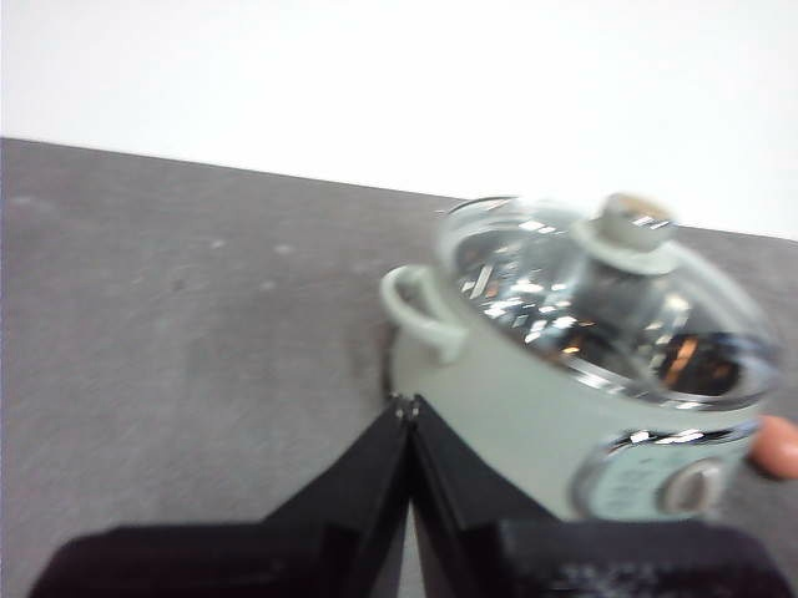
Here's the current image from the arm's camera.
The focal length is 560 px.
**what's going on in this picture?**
a pale green electric cooking pot with a clear lid sits on a dark grey surface in front of a robot gripper, with a reddish object partly hidden behind it.

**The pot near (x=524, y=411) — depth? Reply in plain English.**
It's about 31.5 cm away.

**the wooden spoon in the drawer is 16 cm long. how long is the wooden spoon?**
the wooden spoon is 16 cm long.

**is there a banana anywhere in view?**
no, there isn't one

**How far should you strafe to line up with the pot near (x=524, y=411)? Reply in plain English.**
6.5 cm right, more or less.

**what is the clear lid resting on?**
the clear lid is on top of the pale green pot.

